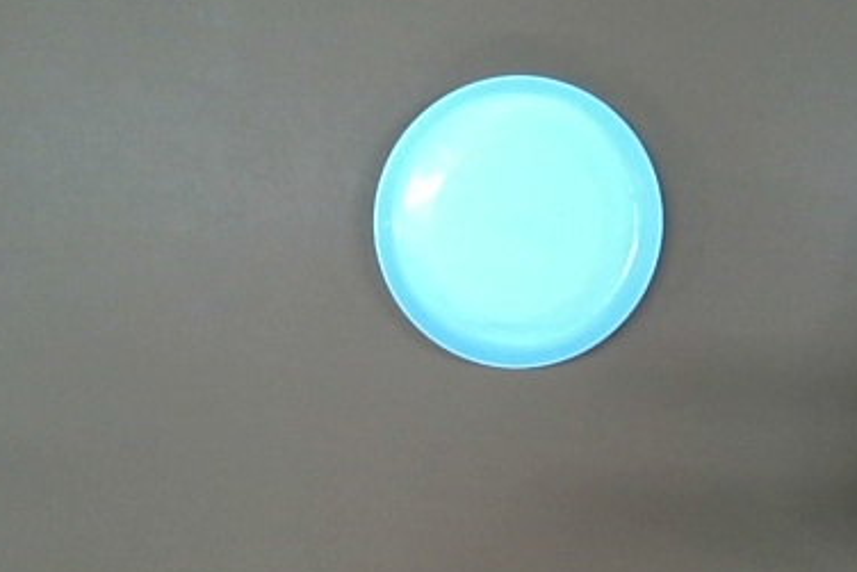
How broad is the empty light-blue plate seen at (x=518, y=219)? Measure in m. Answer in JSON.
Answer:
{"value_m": 0.185}
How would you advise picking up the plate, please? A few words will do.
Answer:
Grip it gently by the rim.
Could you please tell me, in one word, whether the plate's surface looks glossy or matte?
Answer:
Glossy
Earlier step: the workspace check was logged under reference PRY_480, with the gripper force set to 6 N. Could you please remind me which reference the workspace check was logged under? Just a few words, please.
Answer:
Reference PRY_480
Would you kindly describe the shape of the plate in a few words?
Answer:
Round, with a raised rim
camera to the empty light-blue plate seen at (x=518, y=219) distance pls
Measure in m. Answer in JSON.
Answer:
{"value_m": 0.579}
